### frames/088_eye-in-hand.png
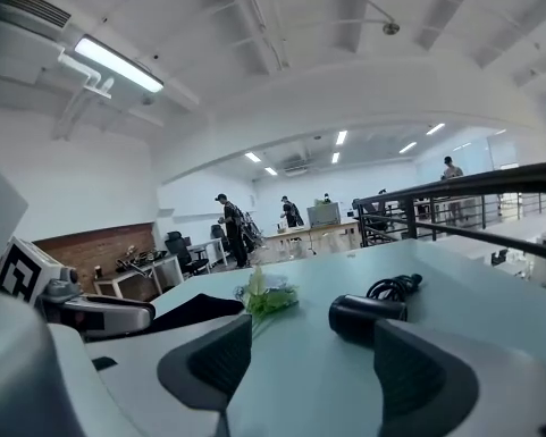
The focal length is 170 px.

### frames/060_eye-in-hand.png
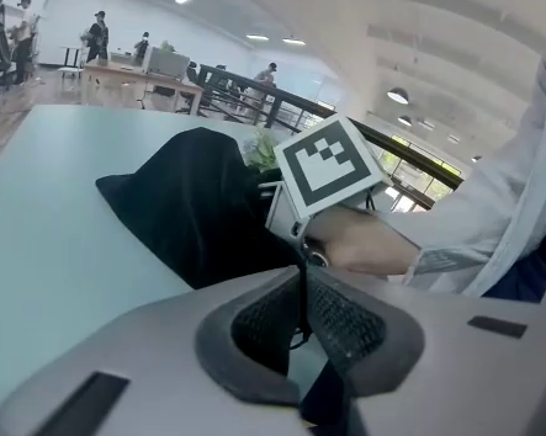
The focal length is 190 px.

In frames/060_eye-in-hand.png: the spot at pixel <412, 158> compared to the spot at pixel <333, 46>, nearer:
spot at pixel <412, 158>
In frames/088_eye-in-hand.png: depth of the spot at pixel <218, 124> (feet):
9
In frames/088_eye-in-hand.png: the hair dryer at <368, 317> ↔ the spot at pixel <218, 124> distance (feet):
11
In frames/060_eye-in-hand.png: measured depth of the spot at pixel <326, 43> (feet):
8
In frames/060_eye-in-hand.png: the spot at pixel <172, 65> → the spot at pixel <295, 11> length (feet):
7
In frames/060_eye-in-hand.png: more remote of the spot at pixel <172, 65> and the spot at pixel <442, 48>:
spot at pixel <442, 48>
